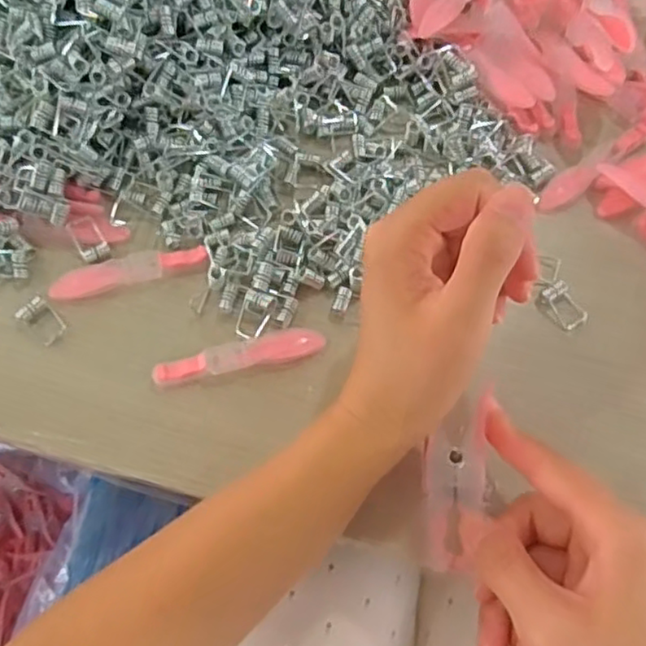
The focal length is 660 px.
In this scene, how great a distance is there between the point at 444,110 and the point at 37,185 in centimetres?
21.5

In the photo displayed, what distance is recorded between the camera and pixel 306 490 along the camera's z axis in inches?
9.59

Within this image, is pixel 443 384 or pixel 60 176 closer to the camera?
pixel 443 384

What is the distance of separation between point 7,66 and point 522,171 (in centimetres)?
26.9

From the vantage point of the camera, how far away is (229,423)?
30.3 centimetres

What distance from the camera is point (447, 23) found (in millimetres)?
363

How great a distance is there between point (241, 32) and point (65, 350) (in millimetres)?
191

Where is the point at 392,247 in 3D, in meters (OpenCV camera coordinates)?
(0.025, -0.027, 0.235)

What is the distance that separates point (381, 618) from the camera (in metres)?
0.315

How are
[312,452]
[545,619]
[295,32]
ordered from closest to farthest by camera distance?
[545,619]
[312,452]
[295,32]

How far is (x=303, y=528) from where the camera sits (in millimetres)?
246

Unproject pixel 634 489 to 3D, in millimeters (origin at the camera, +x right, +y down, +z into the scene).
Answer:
(135, 72, 285)

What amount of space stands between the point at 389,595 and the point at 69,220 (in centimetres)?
24.4

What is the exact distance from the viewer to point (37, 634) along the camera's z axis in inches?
9.12

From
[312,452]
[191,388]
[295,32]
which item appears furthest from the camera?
[295,32]

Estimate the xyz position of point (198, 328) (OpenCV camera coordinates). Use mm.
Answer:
(-61, 3, 320)

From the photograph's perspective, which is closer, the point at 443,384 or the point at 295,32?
the point at 443,384

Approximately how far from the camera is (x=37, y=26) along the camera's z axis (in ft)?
1.073

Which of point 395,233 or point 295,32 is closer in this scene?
point 395,233

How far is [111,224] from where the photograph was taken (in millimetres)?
336

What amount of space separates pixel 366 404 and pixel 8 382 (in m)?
0.174

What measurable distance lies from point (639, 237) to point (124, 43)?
0.905ft

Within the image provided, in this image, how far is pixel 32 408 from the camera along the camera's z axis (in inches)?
11.87
